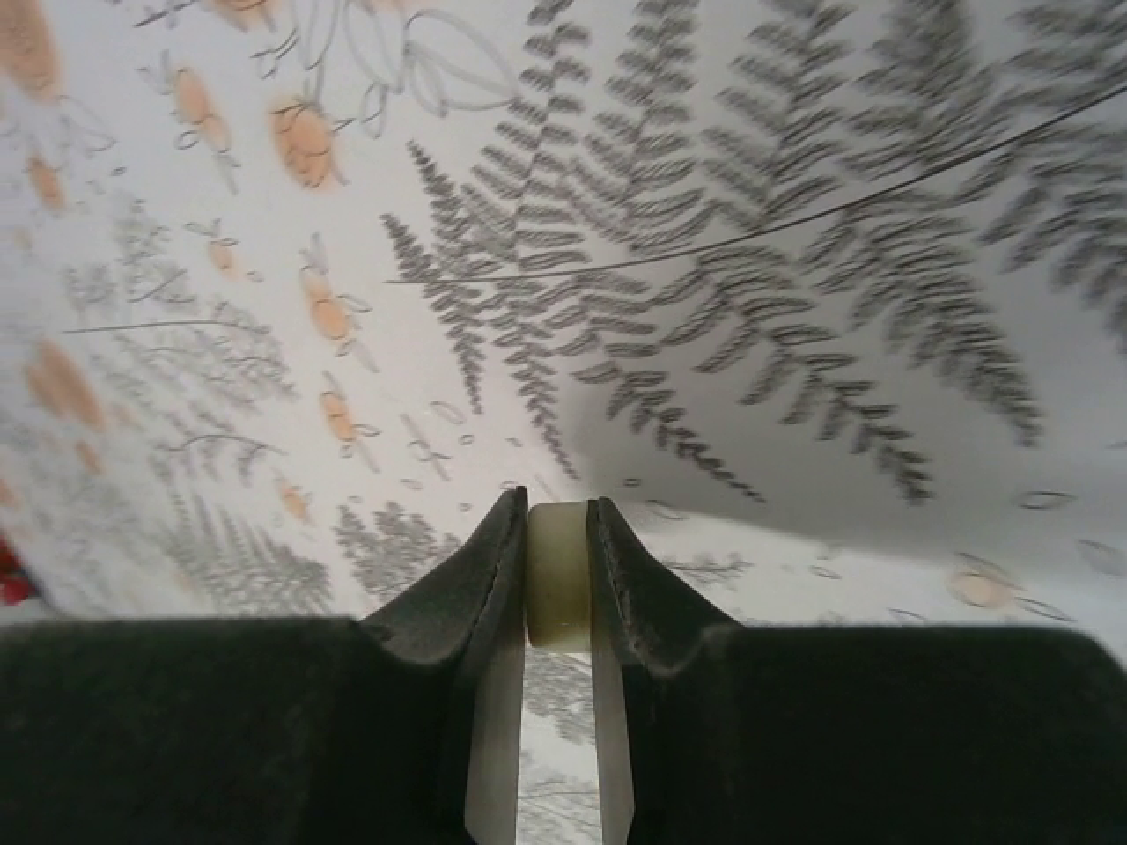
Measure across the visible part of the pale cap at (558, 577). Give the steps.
Actual span: about 2.9 cm
Opposite edges: (558, 504), (558, 652)
Apparent span = 652 - 504 = 148 px
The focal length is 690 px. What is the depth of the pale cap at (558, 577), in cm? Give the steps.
Depth = focal length * actual span / apparent span = 690 * 2.9 / 148 = 13.5 cm
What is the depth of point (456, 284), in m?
0.149
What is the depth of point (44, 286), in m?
0.273
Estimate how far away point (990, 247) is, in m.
0.091
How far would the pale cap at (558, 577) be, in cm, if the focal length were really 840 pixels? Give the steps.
Depth = focal length * actual span / apparent span = 840 * 2.9 / 148 = 16.5 cm
